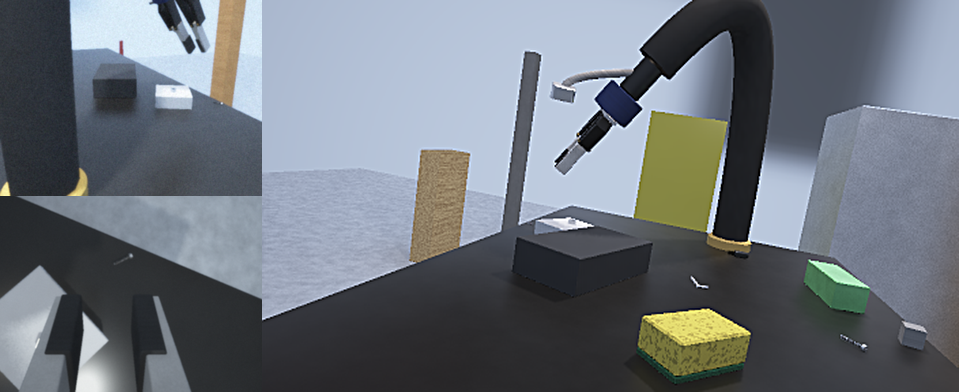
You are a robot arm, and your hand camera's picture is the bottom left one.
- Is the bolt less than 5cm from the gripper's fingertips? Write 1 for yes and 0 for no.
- 0
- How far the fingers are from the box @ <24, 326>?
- My estimate: 10.6cm.
